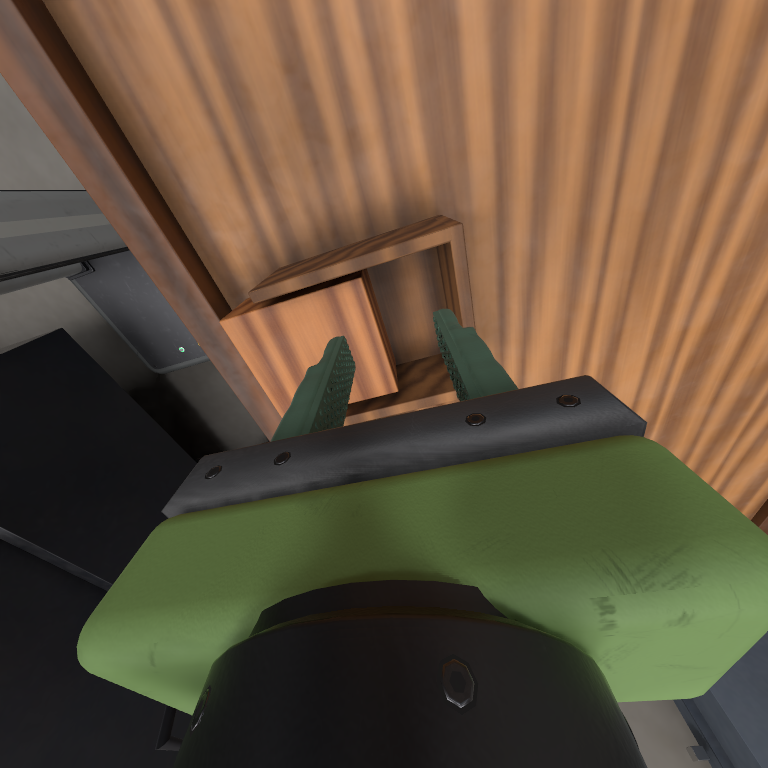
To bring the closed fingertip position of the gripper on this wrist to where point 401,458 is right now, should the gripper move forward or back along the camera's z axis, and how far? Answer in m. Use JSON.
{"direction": "back", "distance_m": 0.120}

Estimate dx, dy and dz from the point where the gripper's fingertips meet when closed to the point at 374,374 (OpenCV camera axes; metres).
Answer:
(-0.018, 0.015, 0.185)

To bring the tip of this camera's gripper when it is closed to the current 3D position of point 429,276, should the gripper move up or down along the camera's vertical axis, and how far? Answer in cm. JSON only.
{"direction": "up", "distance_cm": 11.7}

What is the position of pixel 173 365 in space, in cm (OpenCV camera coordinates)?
(-83.0, -7.3, 112.7)

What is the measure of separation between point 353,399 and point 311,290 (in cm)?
15.0

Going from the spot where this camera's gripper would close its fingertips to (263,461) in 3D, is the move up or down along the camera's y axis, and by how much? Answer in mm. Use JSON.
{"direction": "down", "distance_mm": 48}

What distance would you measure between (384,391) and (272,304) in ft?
0.56

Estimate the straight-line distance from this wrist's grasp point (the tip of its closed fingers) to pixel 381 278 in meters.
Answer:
0.23

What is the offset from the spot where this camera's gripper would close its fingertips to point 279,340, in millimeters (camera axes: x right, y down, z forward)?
(-129, -24, 156)

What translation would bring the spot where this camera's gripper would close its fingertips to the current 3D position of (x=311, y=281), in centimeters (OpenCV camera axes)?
(-7.8, -7.5, 10.4)

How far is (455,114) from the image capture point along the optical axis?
301 millimetres

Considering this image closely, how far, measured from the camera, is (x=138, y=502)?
3.419ft

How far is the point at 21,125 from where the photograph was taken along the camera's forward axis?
3.039ft

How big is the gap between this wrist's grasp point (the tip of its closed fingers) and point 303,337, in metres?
0.19

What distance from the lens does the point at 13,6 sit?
0.757 feet

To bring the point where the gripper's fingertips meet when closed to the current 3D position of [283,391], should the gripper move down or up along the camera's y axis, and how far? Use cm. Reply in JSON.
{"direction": "down", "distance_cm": 3.8}

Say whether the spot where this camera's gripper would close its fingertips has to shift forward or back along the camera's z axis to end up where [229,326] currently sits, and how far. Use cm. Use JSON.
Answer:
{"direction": "forward", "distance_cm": 14.5}

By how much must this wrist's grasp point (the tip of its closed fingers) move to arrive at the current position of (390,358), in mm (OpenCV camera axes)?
(4, -7, 202)

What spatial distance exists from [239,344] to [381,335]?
0.17 meters

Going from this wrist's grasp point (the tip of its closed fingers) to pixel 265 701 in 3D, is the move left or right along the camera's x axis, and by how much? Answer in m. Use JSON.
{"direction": "left", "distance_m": 0.018}
